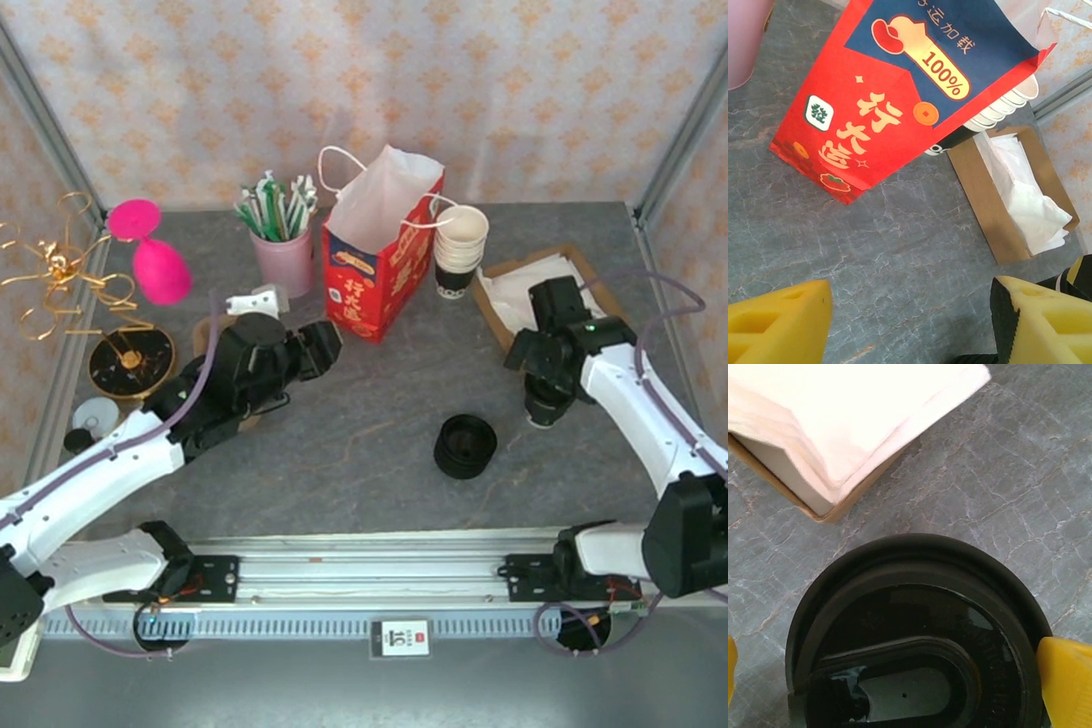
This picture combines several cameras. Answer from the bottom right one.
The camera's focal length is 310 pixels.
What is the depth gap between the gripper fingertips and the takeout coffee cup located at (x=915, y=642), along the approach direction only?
about 0.5 cm

